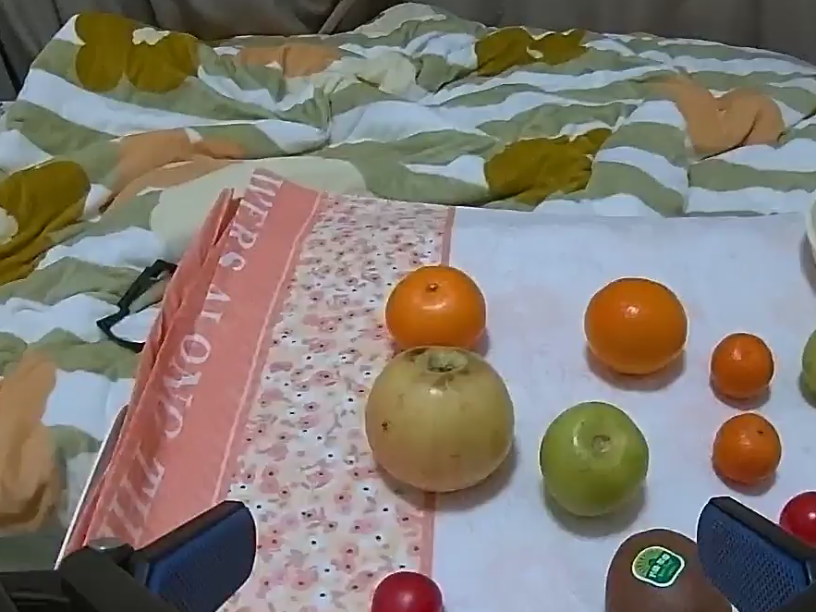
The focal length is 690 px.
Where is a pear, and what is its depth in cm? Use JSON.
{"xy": [441, 420], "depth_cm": 30.9}
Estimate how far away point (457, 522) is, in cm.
33.0
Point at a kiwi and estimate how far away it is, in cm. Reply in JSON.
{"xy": [667, 605], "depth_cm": 25.3}
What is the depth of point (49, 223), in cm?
86.3
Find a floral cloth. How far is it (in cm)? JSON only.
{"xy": [328, 409], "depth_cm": 38.3}
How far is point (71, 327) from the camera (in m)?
0.721
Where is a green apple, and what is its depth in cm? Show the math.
Pixel: (593, 459)
Opposite edges: (588, 402), (600, 518)
Apparent size = sqrt((600 - 588)^2 + (518 - 402)^2) = 117 px
Physical size: about 5.4 cm
Depth = focal length * physical size / apparent size = 690 * 5.4 / 117 = 31.8 cm
